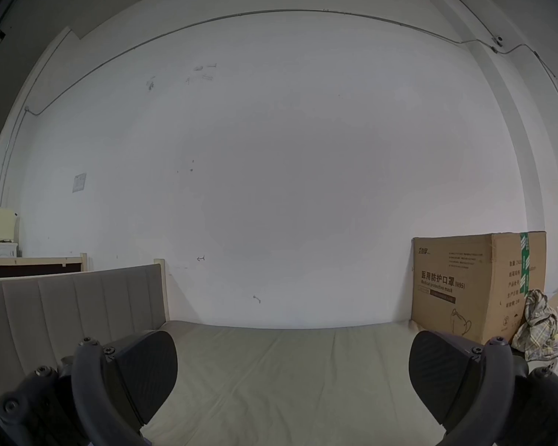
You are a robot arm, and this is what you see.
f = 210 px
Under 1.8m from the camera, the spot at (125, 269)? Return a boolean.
True
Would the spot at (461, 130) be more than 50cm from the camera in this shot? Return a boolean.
True
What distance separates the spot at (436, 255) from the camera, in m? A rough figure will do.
0.83
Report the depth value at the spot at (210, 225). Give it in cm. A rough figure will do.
119
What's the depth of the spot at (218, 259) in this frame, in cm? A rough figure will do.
117
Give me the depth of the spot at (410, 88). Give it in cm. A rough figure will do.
115
